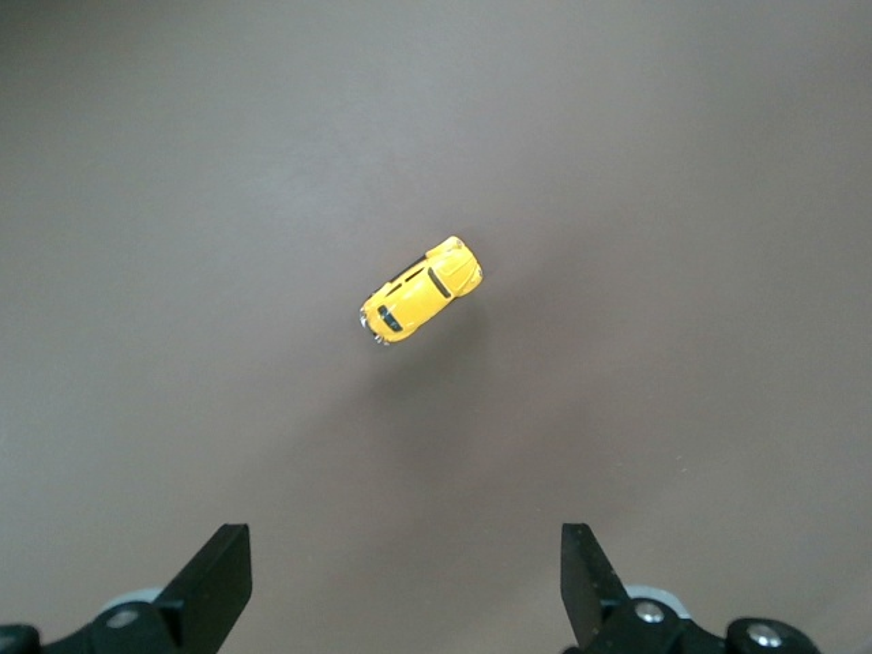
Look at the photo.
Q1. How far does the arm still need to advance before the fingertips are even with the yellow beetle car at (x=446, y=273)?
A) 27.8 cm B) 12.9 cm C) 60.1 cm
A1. A)

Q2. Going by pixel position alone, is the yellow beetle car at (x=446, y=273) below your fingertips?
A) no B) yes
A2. A)

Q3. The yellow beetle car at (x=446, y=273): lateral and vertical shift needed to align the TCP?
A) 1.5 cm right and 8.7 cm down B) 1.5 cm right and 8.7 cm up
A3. B)

